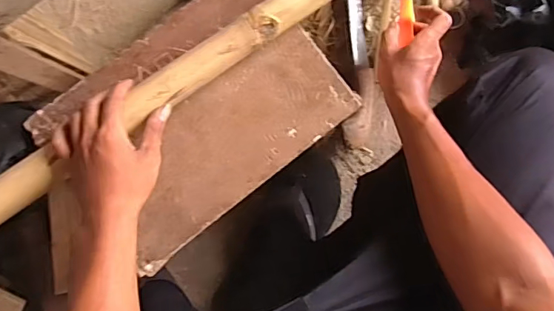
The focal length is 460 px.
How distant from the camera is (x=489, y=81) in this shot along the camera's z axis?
0.50 meters

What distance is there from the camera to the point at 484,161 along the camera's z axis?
480mm

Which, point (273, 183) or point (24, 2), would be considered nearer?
point (24, 2)

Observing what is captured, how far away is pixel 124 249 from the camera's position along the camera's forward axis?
44.7cm

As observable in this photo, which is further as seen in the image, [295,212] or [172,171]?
[295,212]

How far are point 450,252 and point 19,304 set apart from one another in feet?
1.95

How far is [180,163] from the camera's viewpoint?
1.831 ft

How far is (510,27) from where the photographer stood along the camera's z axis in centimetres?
65.1

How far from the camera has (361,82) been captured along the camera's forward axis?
2.432ft

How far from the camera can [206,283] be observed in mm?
775

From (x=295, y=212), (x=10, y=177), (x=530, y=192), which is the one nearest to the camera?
(x=530, y=192)

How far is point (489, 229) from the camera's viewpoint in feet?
1.28

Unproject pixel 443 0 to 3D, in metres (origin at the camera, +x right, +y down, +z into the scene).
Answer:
(0.285, -0.265, 0.742)

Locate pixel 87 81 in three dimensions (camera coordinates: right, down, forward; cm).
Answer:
(-21.9, -9.0, 56.6)

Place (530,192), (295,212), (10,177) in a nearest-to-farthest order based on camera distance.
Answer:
1. (530,192)
2. (10,177)
3. (295,212)

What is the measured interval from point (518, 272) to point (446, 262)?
0.07 m

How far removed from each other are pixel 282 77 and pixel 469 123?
224mm

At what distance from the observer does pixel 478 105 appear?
50.7 centimetres

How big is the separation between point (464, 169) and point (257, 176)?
0.23 m

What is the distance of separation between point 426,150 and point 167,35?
327 mm

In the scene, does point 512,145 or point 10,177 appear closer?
point 512,145

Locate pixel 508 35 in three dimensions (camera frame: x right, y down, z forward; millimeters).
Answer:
(354, -182, 657)

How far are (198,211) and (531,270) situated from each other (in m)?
0.35
